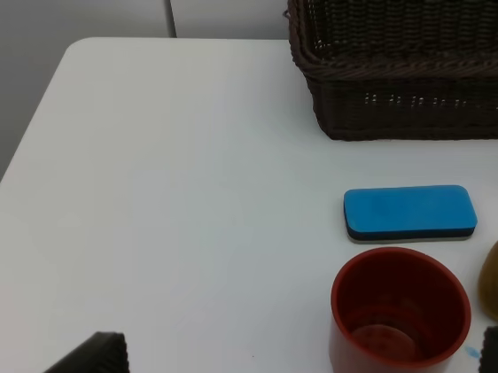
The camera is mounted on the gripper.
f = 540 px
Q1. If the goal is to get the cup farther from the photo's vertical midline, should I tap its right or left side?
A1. left

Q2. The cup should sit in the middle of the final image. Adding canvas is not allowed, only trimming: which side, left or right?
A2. left

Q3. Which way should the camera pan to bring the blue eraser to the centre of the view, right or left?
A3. right

